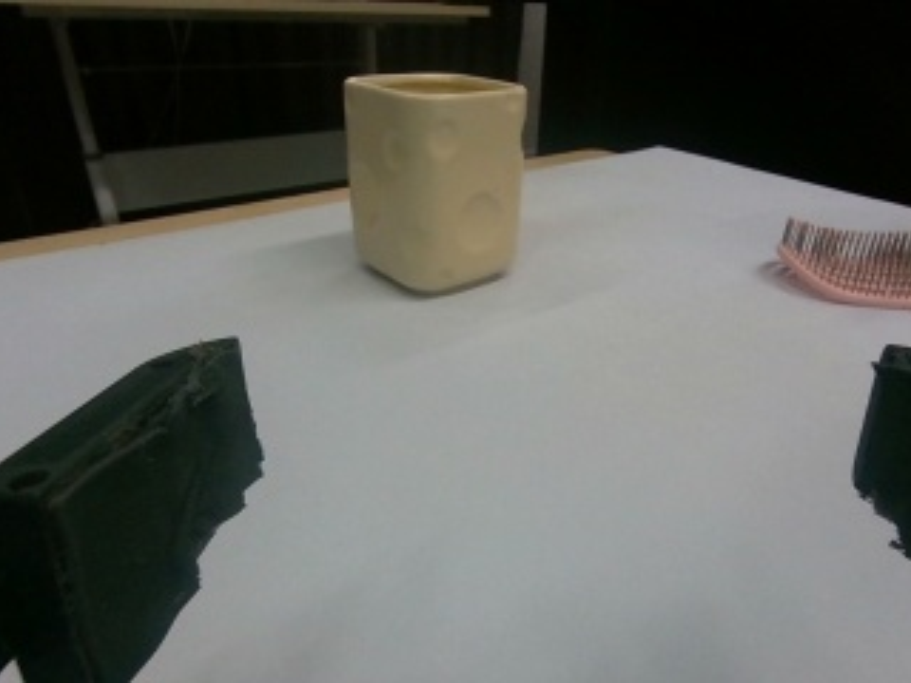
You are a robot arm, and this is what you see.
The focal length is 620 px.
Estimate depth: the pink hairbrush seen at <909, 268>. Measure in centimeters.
39.5cm
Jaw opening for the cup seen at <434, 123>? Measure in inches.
3.8in
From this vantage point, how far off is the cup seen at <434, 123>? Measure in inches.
12.0in
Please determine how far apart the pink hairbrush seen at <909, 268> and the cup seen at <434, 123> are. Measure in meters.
0.316m
